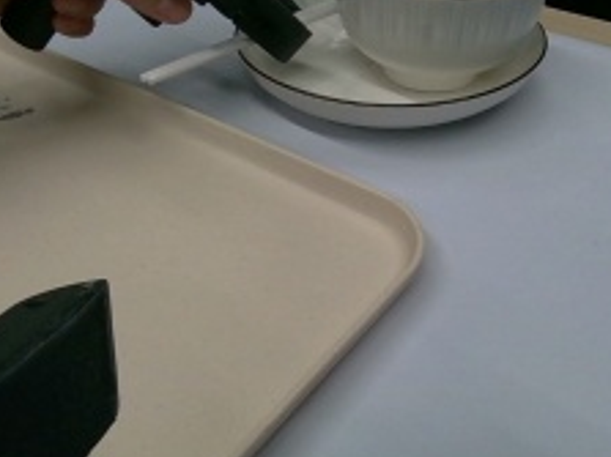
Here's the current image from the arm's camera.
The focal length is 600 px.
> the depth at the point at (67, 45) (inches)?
16.6 inches
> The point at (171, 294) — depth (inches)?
9.4 inches
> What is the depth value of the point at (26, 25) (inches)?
12.6 inches
